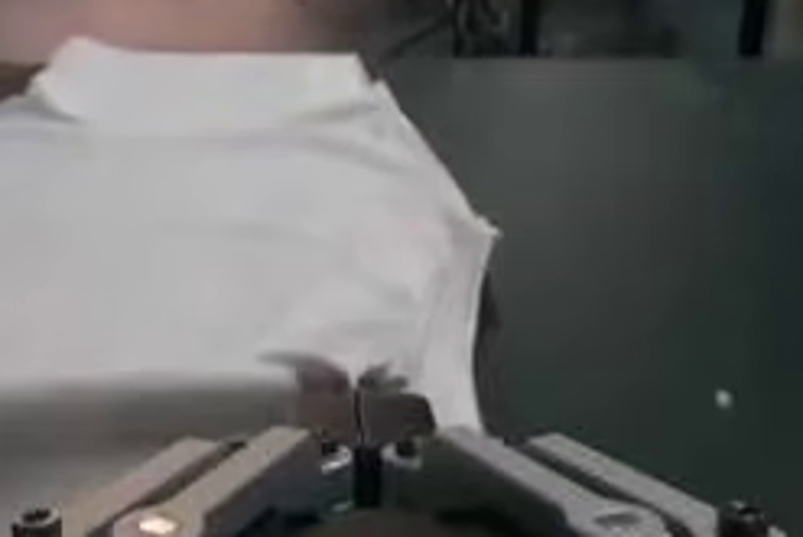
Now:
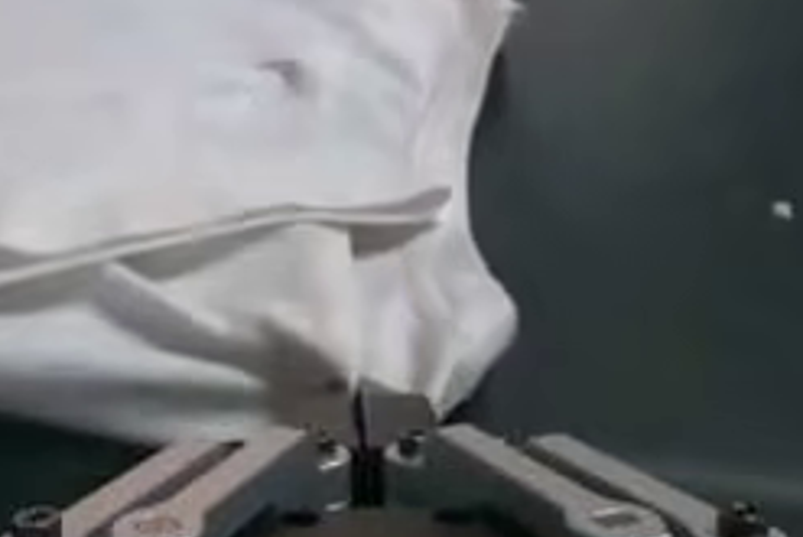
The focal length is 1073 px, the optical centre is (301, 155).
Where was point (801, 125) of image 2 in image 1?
[731, 318]
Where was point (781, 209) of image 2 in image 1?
[723, 399]
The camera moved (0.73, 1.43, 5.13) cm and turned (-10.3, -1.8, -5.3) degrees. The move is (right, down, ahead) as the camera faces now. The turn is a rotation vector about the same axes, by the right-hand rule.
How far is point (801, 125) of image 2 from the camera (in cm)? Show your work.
Same point in image 1: (731, 318)
Lens distortion: small
Without the rotation = (731, 318) rotated by (10.3, 1.8, 5.3) degrees = (756, 165)
Parallax in x = 756 - 801 = -45 px
Pixels from centre = 756 - 301 = 455 px
Depth = (focal length * move right - pixels from centre * move ahead) / parallax = (1073 * 0.73 - 455 * 5.13) / (-45) = (783.29 - 2334.15) / (-45) = -1550.86 / (-45) = 34.5 cm
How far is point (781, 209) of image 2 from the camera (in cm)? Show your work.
Same point in image 1: (723, 399)
Lens distortion: small
Without the rotation = (723, 399) rotated by (10.3, 1.8, 5.3) degrees = (735, 243)
Parallax in x = 735 - 781 = -46 px
Pixels from centre = 735 - 301 = 434 px
Depth = (focal length * move right - pixels from centre * move ahead) / parallax = (1073 * 0.73 - 434 * 5.13) / (-46) = (783.29 - 2226.42) / (-46) = -1443.13 / (-46) = 31.4 cm
